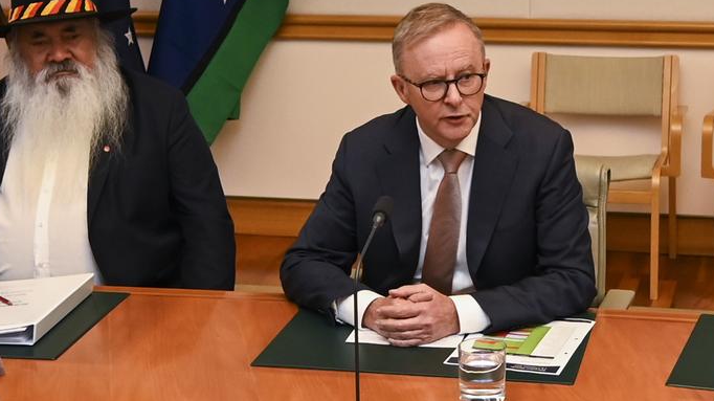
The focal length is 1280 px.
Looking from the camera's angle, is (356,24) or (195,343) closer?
(195,343)

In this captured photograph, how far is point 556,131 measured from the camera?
2.96 meters

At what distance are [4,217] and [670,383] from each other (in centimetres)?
186

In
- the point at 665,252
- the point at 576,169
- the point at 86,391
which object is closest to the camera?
the point at 86,391

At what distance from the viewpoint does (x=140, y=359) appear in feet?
8.60

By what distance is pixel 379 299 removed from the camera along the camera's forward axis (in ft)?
8.76

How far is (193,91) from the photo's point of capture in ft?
18.5

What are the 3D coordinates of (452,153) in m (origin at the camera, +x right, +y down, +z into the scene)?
(0.22, -0.11, 2.95)

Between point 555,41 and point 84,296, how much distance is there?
3032 mm

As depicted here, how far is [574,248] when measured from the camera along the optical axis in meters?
2.85

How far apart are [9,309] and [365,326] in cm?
79

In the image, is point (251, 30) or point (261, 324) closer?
point (261, 324)

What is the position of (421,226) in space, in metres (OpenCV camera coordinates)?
(0.15, 0.06, 2.94)

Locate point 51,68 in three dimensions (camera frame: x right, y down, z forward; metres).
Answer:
(-0.82, -0.36, 3.49)

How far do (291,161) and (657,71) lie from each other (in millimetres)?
1728

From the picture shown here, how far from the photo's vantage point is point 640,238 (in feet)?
18.3

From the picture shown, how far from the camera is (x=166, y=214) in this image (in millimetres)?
3491

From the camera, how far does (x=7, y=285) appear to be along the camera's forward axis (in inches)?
119

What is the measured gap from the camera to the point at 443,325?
2.60 m

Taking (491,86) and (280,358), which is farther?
(491,86)

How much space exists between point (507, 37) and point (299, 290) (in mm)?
2946

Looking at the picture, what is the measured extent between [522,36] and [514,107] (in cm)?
256

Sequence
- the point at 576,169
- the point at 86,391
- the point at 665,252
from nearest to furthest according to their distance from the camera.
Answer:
1. the point at 86,391
2. the point at 576,169
3. the point at 665,252
